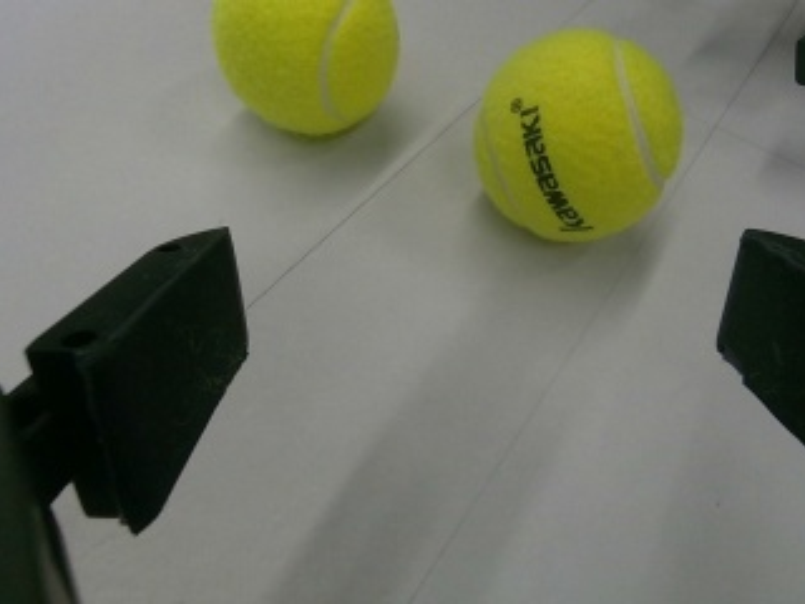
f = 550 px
The width of the tennis ball at pixel (579, 129) is 6.1 cm.
